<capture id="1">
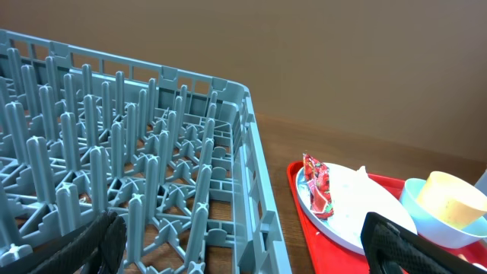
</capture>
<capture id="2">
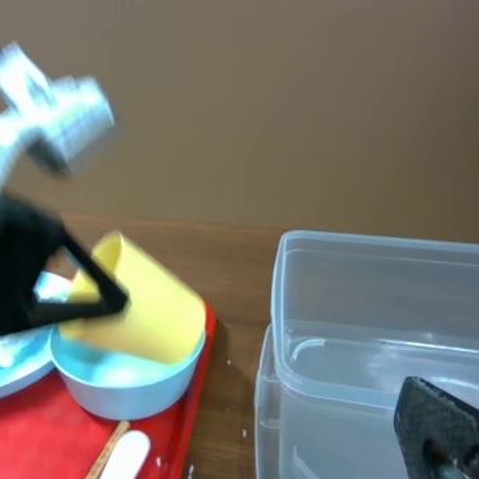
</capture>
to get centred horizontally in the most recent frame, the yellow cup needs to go right.
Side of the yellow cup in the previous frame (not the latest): right.
